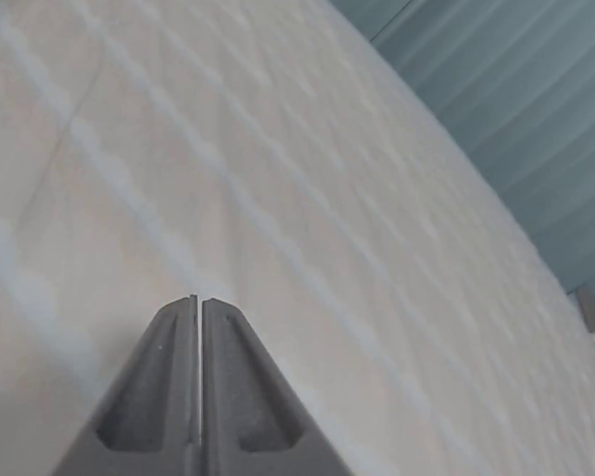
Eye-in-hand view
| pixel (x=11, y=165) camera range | 13.9 cm |
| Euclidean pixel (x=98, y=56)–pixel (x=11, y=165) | 11.5 cm |
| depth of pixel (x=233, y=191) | 25.0 cm |
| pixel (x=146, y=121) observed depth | 21.7 cm |
